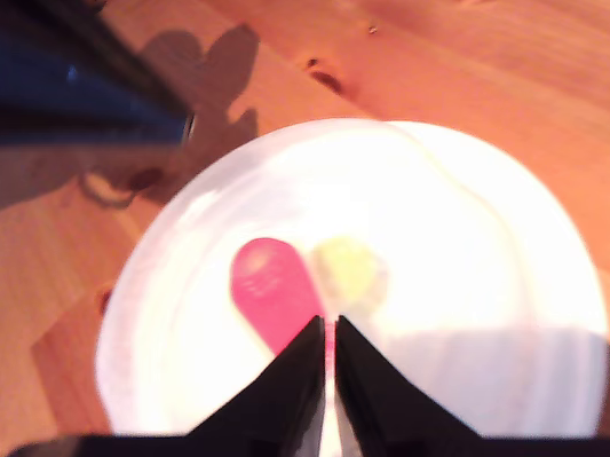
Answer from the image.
Tell which is farther away: the dome at (462, 290) or pixel (15, 280). Answer in a sentence. Answer: Pixel (15, 280), it's more distant.
At what distance from the camera does pixel (426, 368) appear? (Unit: inches) Tell me briefly. Answer: Roughly 7.5 in.
is pixel (492, 197) more distant from the lens than pixel (205, 144) Answer: no
For my depth test, please say which of pixel (323, 331) and pixel (58, 301) is the farther object. Answer in a sentence. Answer: I'd go with pixel (58, 301).
What's the depth of pixel (524, 431) in this frame? (Unit: inches) Tell me briefly. Answer: 6.7 in or so.
how far apart the dome at (462, 290) and pixel (323, 331)
(Unit: inches) Tell me briefly. Answer: Close to 3.8 in.
how far is it pixel (15, 280) to pixel (205, 144)
(Unit: inches) Tell me briefly. Answer: About 6.2 in, straight-line.
